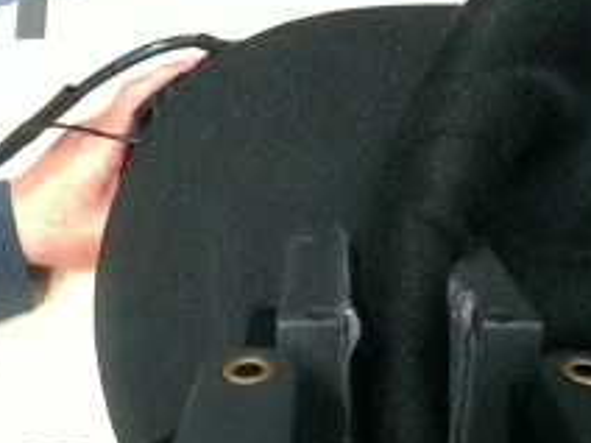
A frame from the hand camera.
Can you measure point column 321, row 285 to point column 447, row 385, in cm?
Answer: ~2.4 centimeters
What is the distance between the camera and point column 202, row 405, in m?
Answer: 0.068 meters or so.
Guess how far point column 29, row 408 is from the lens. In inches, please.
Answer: The depth is 15.4 inches.
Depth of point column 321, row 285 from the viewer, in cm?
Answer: Roughly 8.9 centimeters from the viewpoint.
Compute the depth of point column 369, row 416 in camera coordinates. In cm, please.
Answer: I'd estimate 8.8 centimeters.
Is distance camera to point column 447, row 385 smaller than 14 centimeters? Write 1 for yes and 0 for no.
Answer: 1
